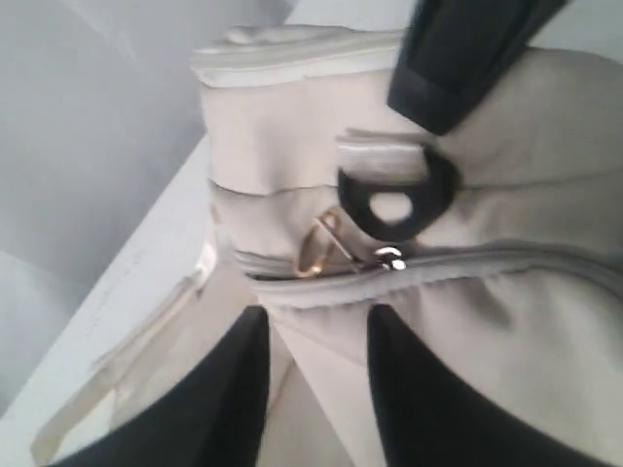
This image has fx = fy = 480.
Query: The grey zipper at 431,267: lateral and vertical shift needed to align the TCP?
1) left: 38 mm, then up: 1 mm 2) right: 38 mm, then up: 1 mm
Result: 2
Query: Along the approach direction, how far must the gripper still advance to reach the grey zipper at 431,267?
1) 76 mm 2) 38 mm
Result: 2
